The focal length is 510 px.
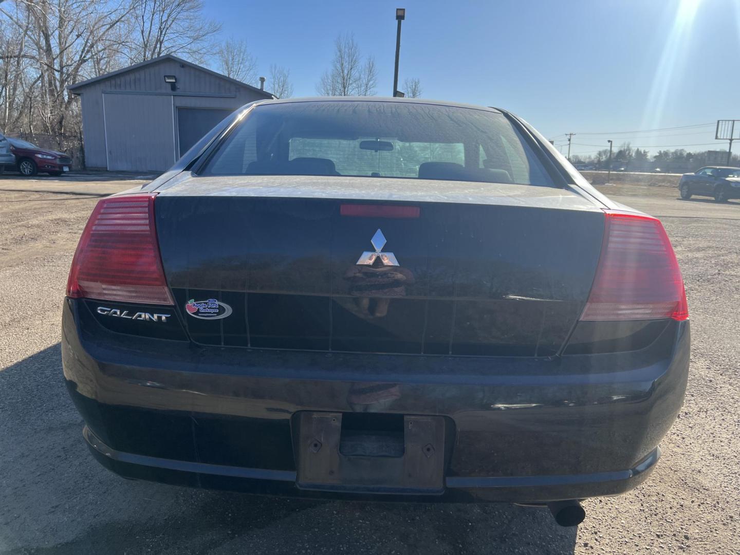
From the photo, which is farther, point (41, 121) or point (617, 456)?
point (41, 121)

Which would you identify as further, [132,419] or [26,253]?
[26,253]

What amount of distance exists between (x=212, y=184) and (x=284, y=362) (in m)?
0.65

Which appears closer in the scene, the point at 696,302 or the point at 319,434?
the point at 319,434

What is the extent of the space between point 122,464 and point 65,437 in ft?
3.78

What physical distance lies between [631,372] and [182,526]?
1604mm

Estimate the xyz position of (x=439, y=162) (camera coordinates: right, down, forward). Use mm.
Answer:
(291, -480, 2133)

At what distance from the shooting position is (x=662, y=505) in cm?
208

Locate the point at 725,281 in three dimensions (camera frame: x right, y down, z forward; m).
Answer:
(4.30, 0.05, 6.18)

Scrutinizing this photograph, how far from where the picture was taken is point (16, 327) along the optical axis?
3740 millimetres

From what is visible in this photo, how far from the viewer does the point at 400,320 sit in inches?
56.4

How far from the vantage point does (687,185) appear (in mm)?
25172

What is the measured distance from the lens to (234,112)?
254 centimetres

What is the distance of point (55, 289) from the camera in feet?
15.4

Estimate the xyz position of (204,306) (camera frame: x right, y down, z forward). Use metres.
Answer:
(-0.47, 0.08, 1.45)

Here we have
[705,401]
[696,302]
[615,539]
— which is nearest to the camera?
[615,539]

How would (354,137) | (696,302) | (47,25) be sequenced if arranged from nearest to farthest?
1. (354,137)
2. (696,302)
3. (47,25)

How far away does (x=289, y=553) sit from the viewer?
1.73 meters

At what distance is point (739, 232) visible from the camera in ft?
36.3

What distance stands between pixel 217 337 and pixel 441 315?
0.64 m

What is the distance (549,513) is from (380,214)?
1.45 m

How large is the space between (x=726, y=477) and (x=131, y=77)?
79.8 feet

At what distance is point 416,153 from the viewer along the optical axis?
223 centimetres
